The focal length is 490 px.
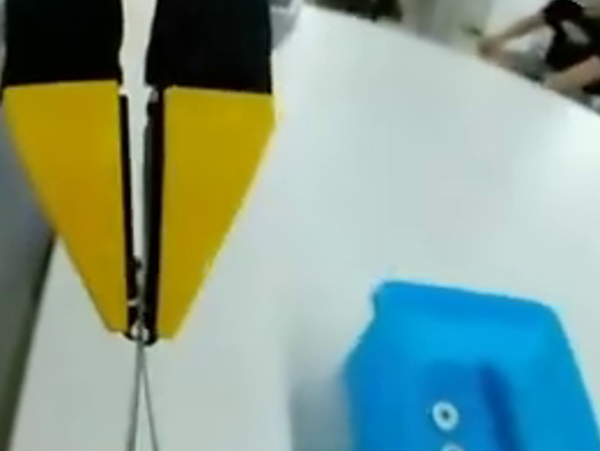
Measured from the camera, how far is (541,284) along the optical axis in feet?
1.178

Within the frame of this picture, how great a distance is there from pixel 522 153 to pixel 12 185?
54.2 centimetres

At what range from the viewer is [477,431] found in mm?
234

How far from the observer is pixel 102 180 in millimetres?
81

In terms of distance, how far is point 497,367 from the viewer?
26.5 cm

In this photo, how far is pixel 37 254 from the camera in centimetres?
23.0

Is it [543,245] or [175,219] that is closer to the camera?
[175,219]

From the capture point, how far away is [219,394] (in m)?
0.205

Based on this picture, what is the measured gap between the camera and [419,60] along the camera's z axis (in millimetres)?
674

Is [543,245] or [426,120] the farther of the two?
[426,120]

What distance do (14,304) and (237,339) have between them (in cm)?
11.4

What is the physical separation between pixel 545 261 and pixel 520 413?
0.184 m

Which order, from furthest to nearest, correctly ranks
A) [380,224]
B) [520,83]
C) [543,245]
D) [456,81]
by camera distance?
[520,83], [456,81], [543,245], [380,224]

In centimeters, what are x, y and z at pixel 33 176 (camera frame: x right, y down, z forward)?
(-4.7, -1.0, 7.7)

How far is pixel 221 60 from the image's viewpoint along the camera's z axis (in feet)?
0.288

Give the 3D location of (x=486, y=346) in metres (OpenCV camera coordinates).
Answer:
(0.110, 0.063, 0.259)

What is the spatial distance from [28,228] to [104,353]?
0.084 m

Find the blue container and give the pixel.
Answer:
(548, 442)
